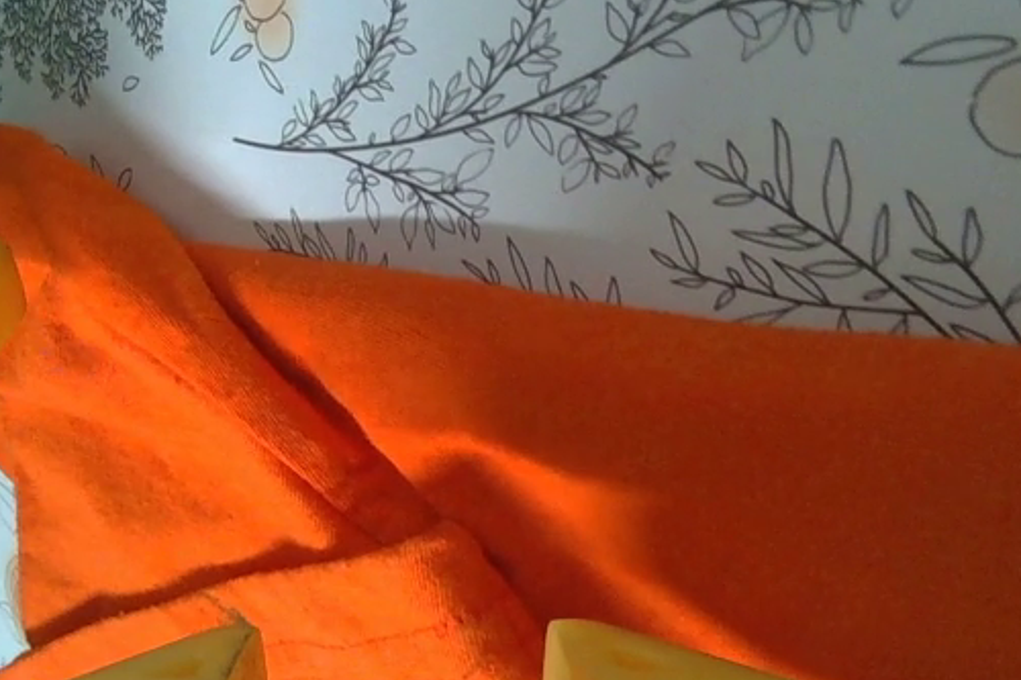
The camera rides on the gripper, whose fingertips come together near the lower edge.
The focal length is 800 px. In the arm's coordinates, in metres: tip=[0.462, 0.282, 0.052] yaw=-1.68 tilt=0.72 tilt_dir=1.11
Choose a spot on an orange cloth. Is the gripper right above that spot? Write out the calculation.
Orange cloth: at (405, 468)
Spot straight below the gripper: (510, 582)
Error right in the image ≈ -0.018 m
Error up in the image ≈ 0.013 m
Image right, in the arm's axes = (cos(yaw), sin(yaw)) = (cos(-1.68), sin(-1.68)) = (-0.109, -0.994)
Image up, in the arm's axes = (-sin(yaw), cos(yaw)) = (0.994, -0.109)
Move = error right × image right + error up × image up = -0.018 × (-0.109, -0.994) + 0.013 × (0.994, -0.109) = (0.015, 0.016) m
Target = tip + move = (0.462, 0.282) + (0.015, 0.016) = (0.477, 0.298) m
Distance to move = √(0.015² + 0.016²) = 0.022 m
Lined up (within 0.02 m)? 0.022 ≥ 0.02, so no
